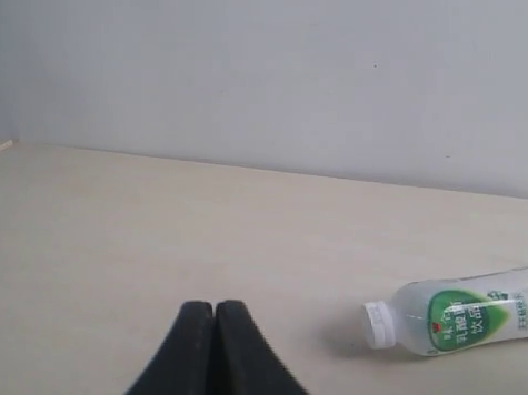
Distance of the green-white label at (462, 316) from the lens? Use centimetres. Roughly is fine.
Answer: 46 centimetres.
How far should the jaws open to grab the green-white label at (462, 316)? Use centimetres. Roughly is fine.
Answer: 5 centimetres.
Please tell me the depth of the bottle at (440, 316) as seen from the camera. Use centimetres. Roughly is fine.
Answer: 46 centimetres.
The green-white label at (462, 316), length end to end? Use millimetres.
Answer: 65 millimetres.
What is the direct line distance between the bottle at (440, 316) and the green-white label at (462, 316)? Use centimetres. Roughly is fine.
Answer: 2 centimetres.
